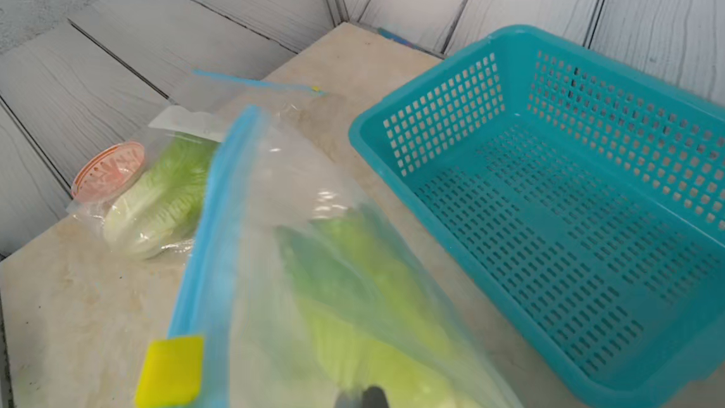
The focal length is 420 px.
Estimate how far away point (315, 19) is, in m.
0.842
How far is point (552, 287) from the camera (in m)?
0.391
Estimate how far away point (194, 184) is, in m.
0.516
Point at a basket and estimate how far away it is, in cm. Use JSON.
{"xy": [632, 217], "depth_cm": 41.2}
